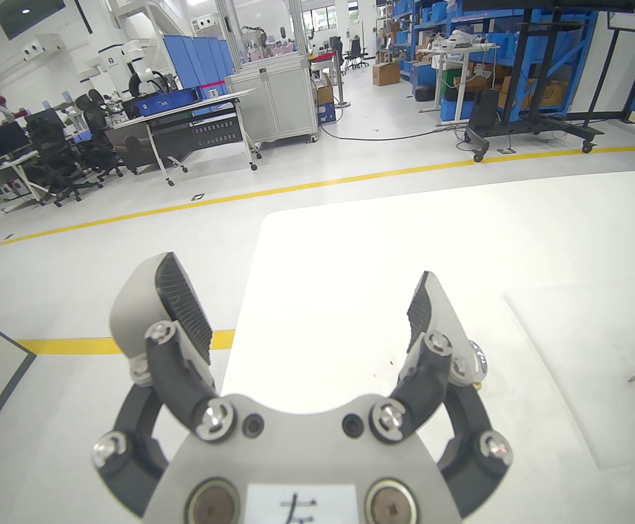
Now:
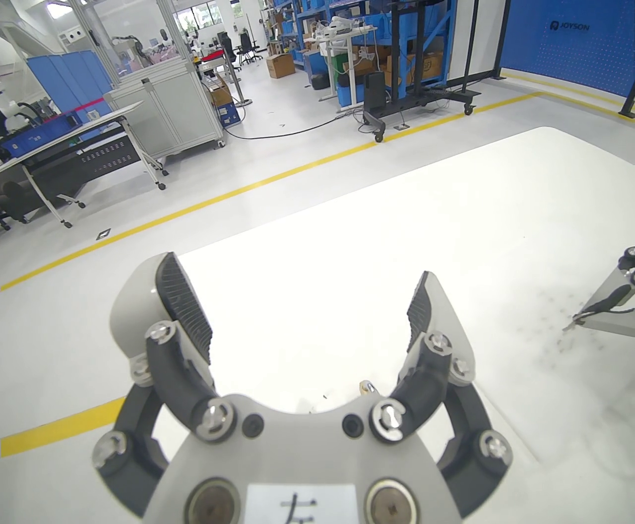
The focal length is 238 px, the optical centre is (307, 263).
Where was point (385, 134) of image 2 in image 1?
[486, 155]
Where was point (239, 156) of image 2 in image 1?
[328, 152]
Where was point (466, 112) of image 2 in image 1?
[584, 149]
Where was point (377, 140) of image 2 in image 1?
[475, 159]
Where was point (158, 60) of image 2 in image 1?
[277, 53]
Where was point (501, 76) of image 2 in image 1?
[630, 120]
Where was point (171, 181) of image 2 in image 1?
[262, 164]
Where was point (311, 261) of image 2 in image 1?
[408, 238]
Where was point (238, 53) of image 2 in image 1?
[346, 58]
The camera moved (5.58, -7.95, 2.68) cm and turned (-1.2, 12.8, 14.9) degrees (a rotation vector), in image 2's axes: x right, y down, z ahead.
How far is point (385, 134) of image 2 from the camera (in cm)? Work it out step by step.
Same point in image 1: (486, 155)
Lens distortion: too large to triangulate
Depth by eye ≈ 211.6 cm
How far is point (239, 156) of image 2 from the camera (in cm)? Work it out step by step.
Same point in image 1: (328, 152)
Lens distortion: small
Corrected for the turn = (328, 152) rotated by (1.2, -12.8, -14.9) degrees = (244, 149)
Shift in y = 149 - 156 = -7 px, too small to triangulate
Depth by eye ≈ 244.2 cm
